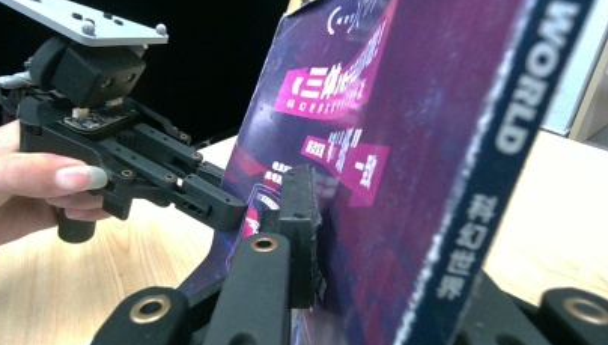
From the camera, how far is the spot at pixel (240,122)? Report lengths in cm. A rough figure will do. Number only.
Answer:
151
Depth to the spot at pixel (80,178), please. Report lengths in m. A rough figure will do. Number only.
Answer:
0.17
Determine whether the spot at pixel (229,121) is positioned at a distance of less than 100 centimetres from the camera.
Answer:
No
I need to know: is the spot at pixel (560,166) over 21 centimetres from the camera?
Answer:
Yes
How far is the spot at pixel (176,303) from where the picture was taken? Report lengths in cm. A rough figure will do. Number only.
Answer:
6
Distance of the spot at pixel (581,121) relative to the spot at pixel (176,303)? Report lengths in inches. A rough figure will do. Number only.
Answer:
64
